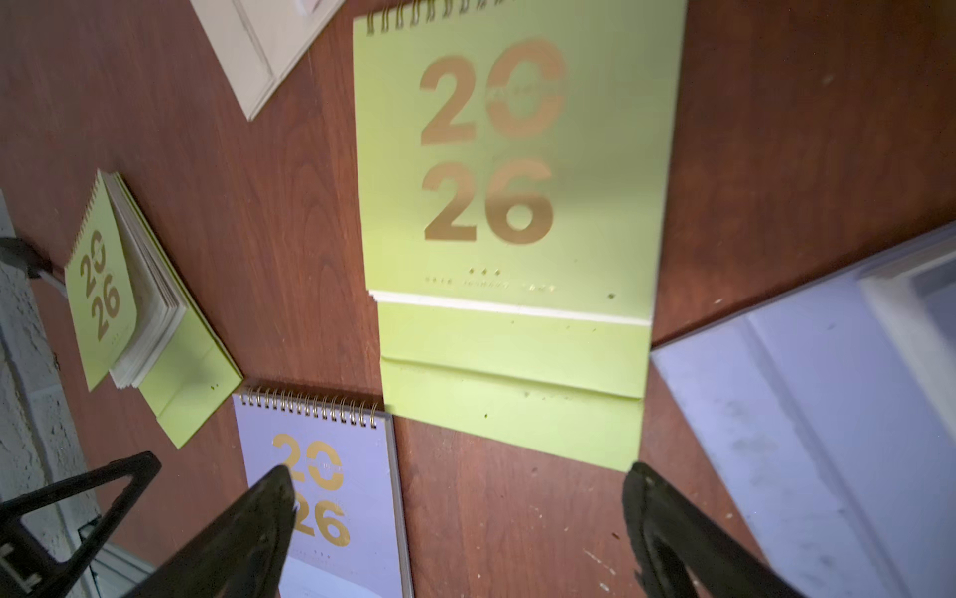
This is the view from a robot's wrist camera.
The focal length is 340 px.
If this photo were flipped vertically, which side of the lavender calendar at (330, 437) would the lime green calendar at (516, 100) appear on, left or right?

Right

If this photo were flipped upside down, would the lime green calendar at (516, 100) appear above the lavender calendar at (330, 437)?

No

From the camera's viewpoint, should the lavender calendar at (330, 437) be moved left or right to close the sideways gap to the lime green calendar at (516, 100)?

Right

